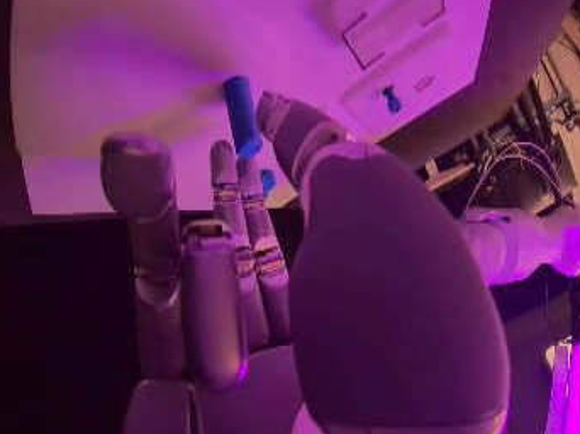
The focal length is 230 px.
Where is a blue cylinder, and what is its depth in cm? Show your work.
Position in the image: (248, 141)
Edge pixels: (234, 76), (251, 156)
Size in the image = sqrt((251 - 234)**2 + (156 - 76)**2) = 82 px
Actual size ~ 4.2 cm
Depth = focal length * actual size / size in the image = 230 * 4.2 / 82 = 11.8 cm
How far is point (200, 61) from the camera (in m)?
0.111
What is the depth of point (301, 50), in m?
0.139
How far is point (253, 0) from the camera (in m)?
0.097
